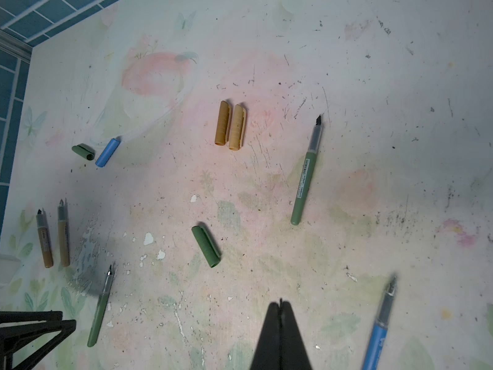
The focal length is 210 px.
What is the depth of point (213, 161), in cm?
29.9
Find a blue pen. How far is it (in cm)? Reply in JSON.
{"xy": [380, 329], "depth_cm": 19.9}
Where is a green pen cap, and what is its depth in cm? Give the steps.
Pixel: (207, 245)
Opposite edges: (197, 225), (217, 264)
Size in pixels = sqrt((217 - 197)^2 + (264 - 225)^2) = 44 px
True size ≈ 5.6 cm
Depth = focal length * true size / size in pixels = 210 * 5.6 / 44 = 26.7 cm
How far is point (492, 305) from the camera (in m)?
0.178
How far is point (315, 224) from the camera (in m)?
0.238
